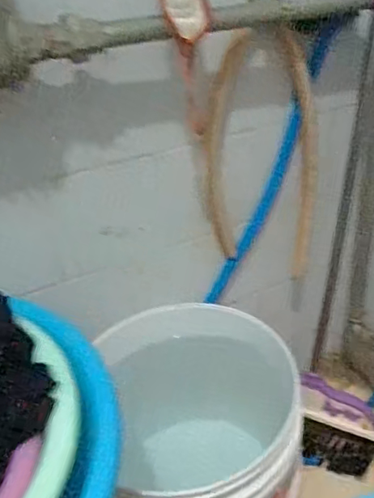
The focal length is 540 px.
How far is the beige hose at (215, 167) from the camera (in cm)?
79.1
